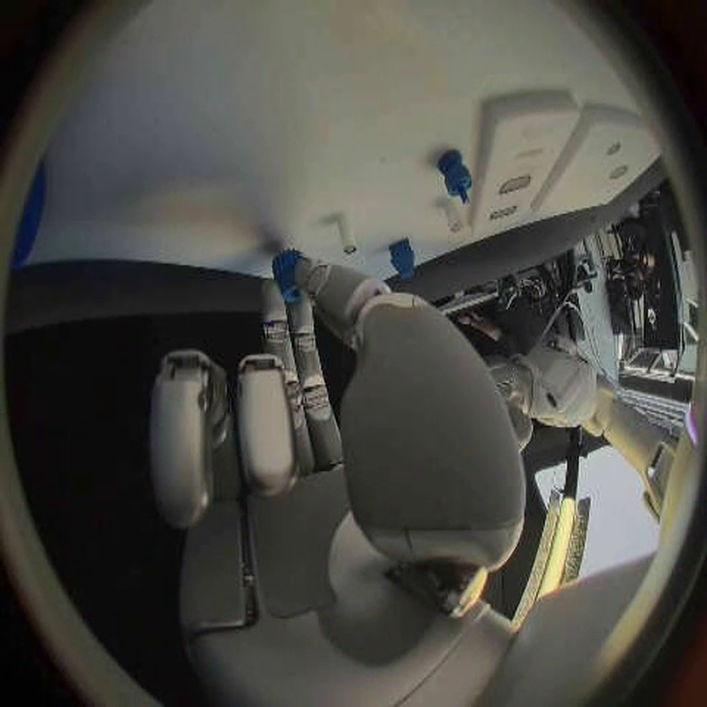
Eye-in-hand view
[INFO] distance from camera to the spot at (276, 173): 2.6 inches
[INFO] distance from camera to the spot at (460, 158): 2.9 inches
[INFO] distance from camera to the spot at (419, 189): 3.9 inches
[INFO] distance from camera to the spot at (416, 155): 2.9 inches
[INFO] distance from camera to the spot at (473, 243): 7.6 inches
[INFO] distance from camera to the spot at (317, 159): 2.6 inches
